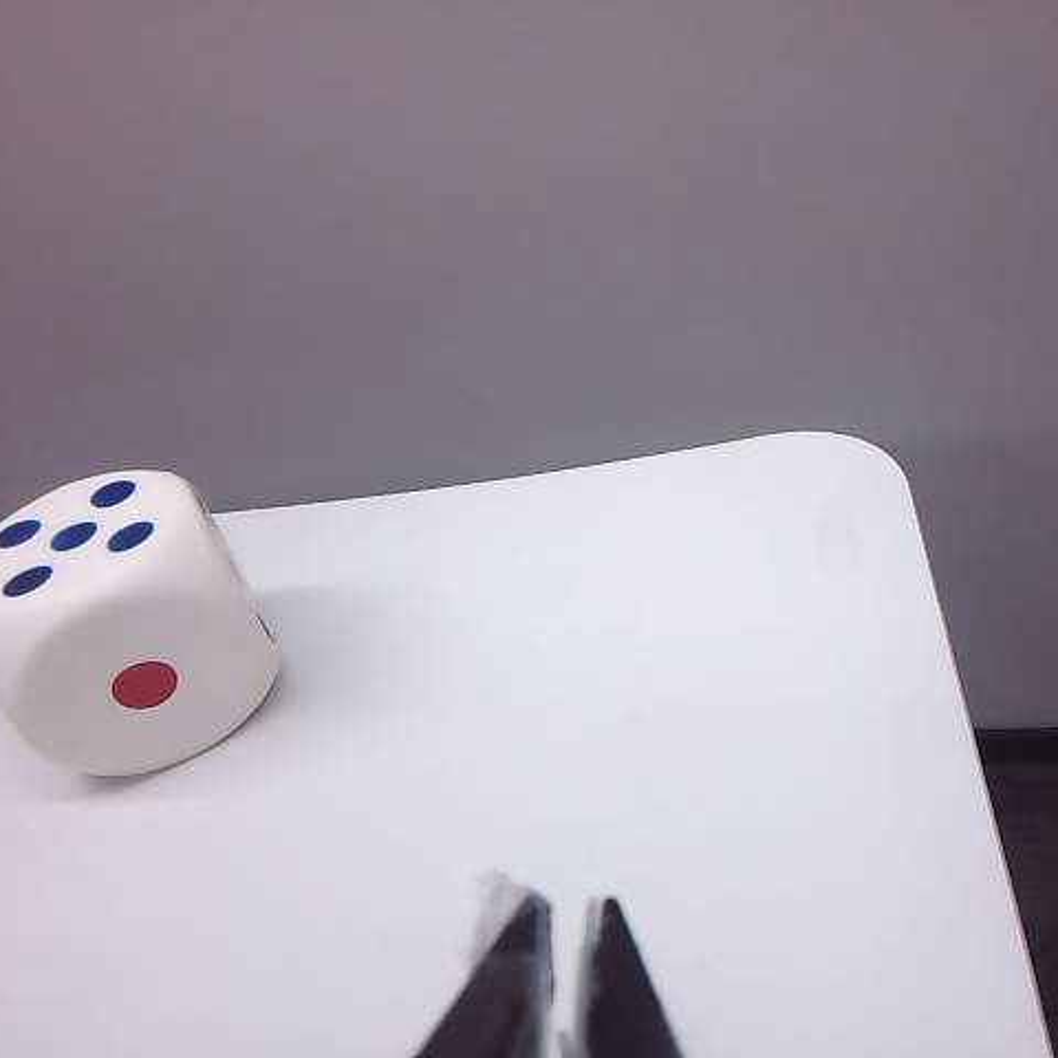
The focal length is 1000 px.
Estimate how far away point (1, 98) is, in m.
0.707
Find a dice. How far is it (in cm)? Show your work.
Position in the image: (120, 644)
Endpoints: (47, 496), (178, 758)
Size in the image = √((178 − 47)² + (758 − 496)²) = 293 px
Actual size ≈ 10.8 cm
Depth = focal length × actual size / size in the image = 1000 × 10.8 / 293 = 36.9 cm
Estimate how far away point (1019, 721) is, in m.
1.086
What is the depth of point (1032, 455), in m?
0.857
